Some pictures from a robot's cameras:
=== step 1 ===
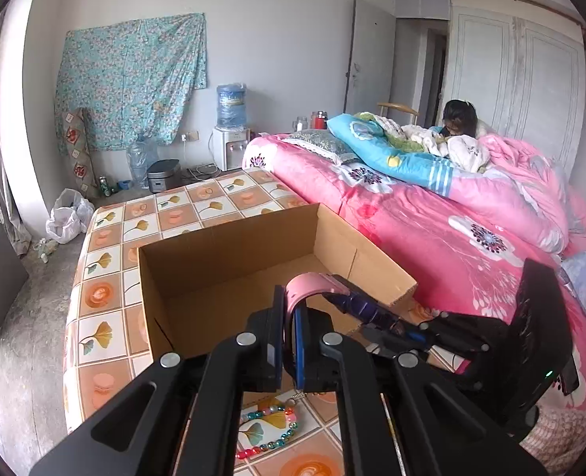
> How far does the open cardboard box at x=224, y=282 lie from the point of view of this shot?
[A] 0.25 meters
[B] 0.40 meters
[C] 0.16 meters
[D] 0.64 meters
B
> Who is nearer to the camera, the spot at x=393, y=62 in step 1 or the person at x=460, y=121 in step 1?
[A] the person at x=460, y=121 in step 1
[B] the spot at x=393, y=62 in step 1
A
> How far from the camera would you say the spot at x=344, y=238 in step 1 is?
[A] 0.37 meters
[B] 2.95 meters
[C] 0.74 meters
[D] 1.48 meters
A
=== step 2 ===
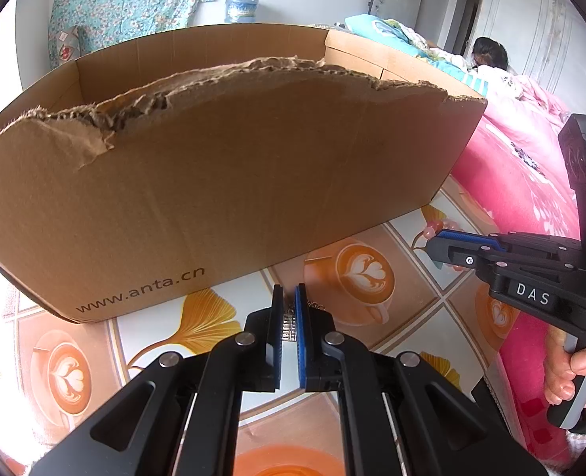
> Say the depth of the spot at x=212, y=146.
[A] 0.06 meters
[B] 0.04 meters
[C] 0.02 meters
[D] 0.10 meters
A
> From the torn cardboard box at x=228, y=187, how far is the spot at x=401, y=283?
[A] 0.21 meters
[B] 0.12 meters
B
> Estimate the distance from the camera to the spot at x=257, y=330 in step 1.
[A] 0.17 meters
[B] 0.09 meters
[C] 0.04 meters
B
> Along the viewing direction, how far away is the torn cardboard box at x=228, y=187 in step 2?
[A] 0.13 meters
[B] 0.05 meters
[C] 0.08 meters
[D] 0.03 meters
C
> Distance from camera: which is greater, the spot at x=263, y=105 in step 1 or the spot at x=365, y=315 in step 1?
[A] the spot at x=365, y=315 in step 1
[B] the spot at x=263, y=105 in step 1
B
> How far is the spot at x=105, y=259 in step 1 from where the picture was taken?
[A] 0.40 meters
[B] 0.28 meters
A
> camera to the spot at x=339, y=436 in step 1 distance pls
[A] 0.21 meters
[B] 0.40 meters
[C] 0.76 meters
A
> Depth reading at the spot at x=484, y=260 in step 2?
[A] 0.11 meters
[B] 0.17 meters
A
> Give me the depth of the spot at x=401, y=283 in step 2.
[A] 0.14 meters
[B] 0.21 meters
A
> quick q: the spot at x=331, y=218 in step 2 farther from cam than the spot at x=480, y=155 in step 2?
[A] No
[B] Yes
A
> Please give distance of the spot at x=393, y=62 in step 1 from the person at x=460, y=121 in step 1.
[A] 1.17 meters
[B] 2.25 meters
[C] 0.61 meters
B
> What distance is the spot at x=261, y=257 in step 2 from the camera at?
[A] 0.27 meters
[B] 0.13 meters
B
